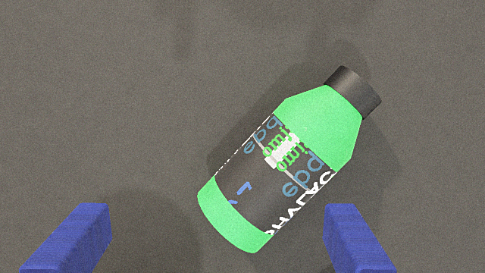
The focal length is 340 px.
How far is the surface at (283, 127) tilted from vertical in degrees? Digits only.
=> 48
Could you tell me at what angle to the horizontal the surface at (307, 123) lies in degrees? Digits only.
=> 21
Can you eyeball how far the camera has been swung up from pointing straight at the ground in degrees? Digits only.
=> 8
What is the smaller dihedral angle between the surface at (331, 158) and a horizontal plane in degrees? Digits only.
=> 32
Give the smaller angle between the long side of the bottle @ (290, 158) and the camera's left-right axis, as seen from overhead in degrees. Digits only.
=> 47
